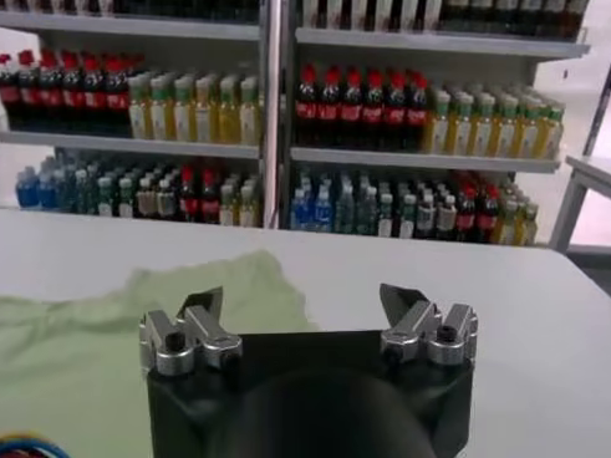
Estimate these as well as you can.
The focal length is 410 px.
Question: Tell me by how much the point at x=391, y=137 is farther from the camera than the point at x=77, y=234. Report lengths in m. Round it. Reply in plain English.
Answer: 0.8 m.

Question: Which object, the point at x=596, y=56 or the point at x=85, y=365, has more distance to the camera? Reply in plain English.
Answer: I'd go with the point at x=596, y=56.

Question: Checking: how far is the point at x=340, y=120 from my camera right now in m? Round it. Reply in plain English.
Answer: Maybe 1.3 m.

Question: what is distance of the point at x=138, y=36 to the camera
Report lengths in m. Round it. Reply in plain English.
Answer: I'd estimate 1.5 m.

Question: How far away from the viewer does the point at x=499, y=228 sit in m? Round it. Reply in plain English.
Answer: Maybe 1.4 m.

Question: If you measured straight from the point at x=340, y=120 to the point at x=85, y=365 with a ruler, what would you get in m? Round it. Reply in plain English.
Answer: Around 1.1 m.

